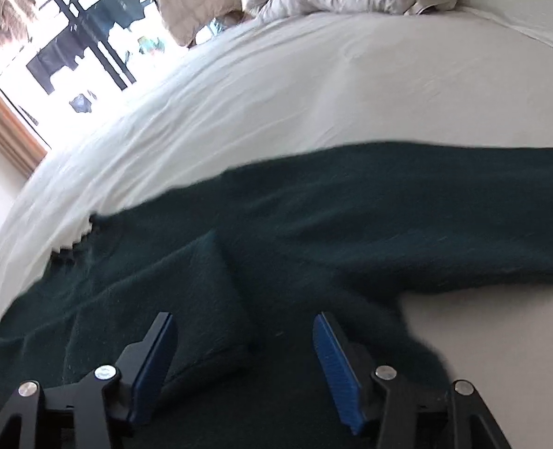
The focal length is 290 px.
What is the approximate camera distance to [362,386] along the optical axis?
0.225 ft

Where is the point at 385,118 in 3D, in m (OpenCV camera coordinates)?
(0.097, -0.093, 0.227)

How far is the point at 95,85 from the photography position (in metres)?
2.429

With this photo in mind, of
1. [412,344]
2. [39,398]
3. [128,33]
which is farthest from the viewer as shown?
[128,33]

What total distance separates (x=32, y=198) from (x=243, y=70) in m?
0.651

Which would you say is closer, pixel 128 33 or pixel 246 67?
pixel 246 67

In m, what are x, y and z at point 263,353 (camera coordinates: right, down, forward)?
(-0.005, 0.062, 0.128)

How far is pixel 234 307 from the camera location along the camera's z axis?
0.140 m

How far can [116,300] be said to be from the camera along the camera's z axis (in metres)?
0.180

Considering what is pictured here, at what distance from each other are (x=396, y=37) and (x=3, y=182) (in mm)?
2309

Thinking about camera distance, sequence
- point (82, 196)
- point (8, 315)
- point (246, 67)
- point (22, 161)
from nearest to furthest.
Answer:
point (8, 315)
point (82, 196)
point (246, 67)
point (22, 161)

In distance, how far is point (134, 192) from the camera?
29.5cm

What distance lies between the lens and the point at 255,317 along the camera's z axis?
0.457 ft

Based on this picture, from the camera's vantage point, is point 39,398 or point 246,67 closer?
point 39,398

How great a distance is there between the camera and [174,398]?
4.76 inches

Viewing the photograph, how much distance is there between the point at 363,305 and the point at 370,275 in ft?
0.052

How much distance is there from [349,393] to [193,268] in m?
0.126

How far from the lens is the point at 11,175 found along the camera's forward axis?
1.420m

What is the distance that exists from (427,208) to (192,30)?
1.897 meters

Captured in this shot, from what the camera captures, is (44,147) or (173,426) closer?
(173,426)

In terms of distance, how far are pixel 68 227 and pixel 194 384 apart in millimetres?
324

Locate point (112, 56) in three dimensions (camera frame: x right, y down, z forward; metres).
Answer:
(-1.213, -1.342, 1.665)

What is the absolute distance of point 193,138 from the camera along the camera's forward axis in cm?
32.9
